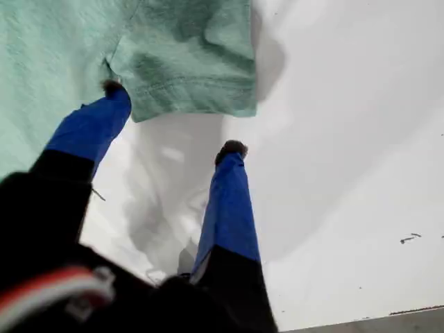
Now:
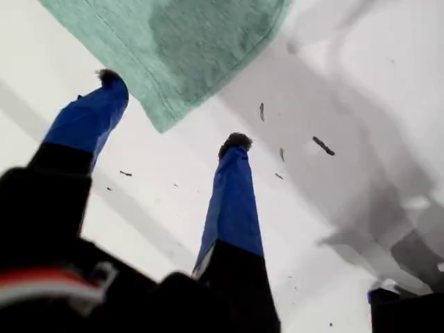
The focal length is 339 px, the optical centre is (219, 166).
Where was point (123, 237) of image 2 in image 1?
out of view
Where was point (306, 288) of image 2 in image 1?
[114, 254]
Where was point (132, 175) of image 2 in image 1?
out of view
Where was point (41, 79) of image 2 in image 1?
out of view
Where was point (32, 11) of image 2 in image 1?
out of view
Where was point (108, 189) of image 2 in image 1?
out of view
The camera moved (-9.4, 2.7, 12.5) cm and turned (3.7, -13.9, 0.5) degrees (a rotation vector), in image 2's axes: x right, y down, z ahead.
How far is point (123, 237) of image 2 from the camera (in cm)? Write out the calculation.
In image 1: out of view, so can't triangulate
Depth by eye ≈ 33.8 cm
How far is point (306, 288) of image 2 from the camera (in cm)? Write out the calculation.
In image 1: (114, 254)
Lens distortion: small
Without the rotation = (114, 254) rotated by (-3.7, 13.9, -0.5) degrees = (199, 274)
Shift in x = 199 - 306 = -107 px
Pixels from centre = 199 - 219 = -20 px
Depth = (focal length · move right - pixels from centre · move ahead) / shift = (339 · (-9.4) - (-20) · 12.5) / (-107) = (-3186.6 - (-250)) / (-107) = -2936.6 / (-107) = 27.4 cm
